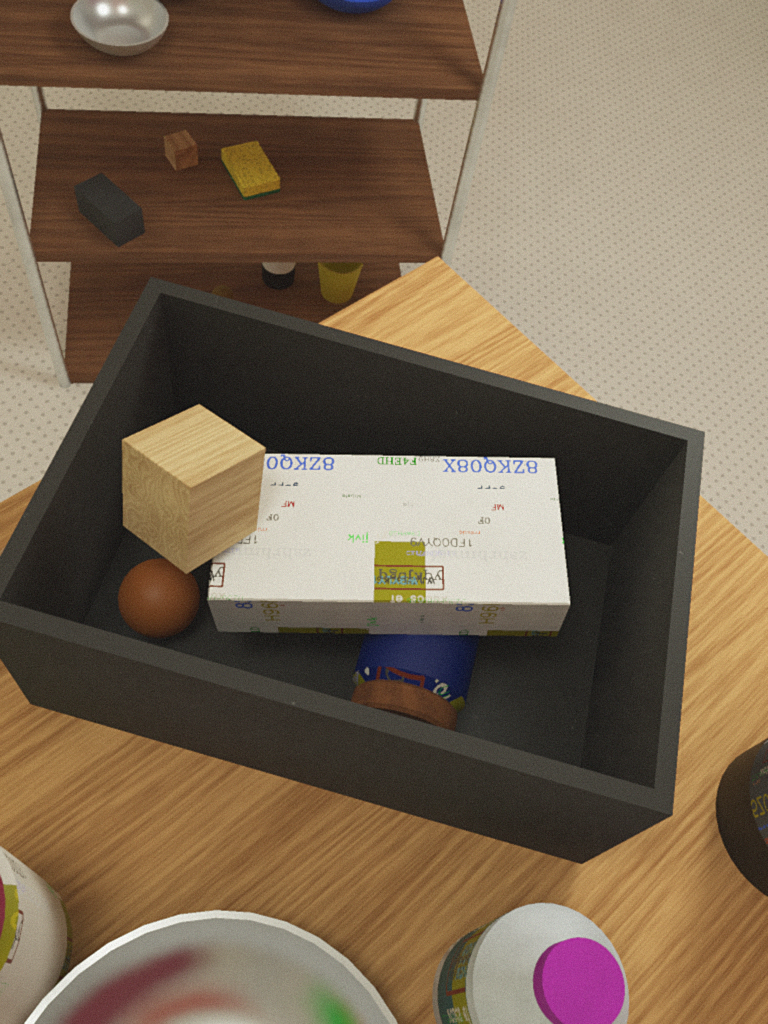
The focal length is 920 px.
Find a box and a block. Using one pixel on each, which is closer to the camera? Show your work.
Box: pixel (398, 548), depth ≈ 44.4 cm
Block: pixel (191, 486), depth ≈ 38.6 cm
Comparison: 38.6 < 44.4
Answer: block
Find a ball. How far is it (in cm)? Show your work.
Pixel: (158, 598)
Edge pixels: (123, 579), (192, 619)
Size in the image = √((192 - 123)² + (619 - 579)²) = 80 px
True size ≈ 4.2 cm
Distance = focal length × true size / size in the image = 920 × 4.2 / 80 = 48.3 cm
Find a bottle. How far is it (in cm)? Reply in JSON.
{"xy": [532, 972], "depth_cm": 33.9}
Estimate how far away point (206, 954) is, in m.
0.42
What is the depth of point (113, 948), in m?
0.40
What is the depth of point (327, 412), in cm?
52.8
